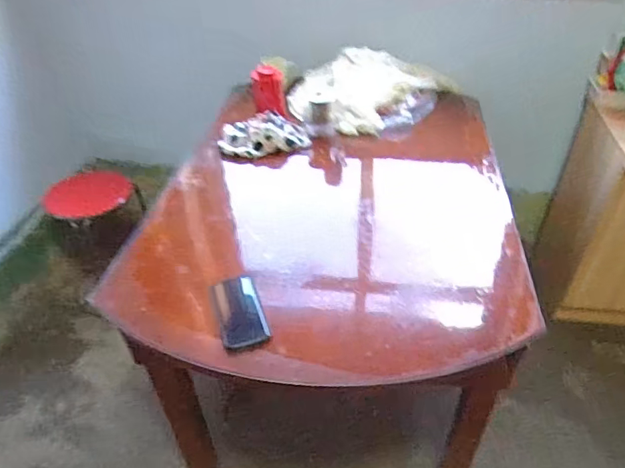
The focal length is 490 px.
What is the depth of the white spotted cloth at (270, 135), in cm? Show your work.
Endpoints: (216, 144), (305, 127)
Real size ≈ 25.2 cm
Size in pixels = sqrt((305 - 216)^2 + (144 - 127)^2) = 91 px
Depth = focal length * real size / size in pixels = 490 * 25.2 / 91 = 135.7 cm
